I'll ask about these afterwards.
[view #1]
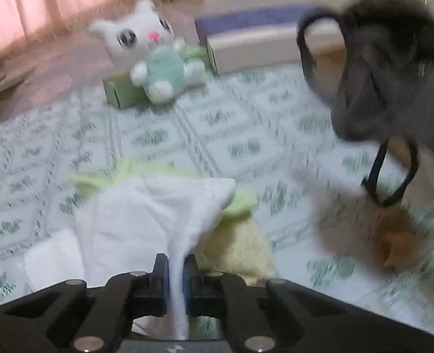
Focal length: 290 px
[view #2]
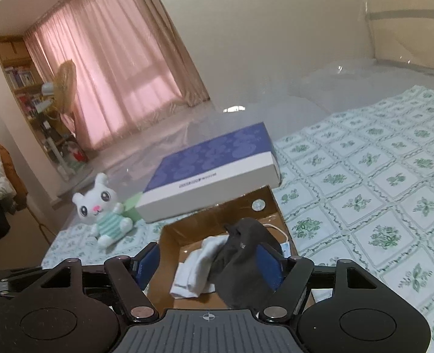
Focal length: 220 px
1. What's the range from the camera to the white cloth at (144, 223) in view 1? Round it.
About 17 cm.
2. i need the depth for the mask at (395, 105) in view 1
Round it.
It's roughly 15 cm from the lens.
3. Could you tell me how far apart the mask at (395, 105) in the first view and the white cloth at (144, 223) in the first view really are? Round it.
Roughly 17 cm.
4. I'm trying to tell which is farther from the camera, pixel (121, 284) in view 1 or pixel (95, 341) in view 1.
I'd go with pixel (121, 284) in view 1.
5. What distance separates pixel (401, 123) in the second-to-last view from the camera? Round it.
Estimated at 15 cm.
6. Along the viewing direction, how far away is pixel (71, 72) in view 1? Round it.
Depth: 72 cm.
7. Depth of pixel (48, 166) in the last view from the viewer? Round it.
Close to 155 cm.
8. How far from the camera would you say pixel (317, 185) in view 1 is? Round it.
Estimated at 28 cm.
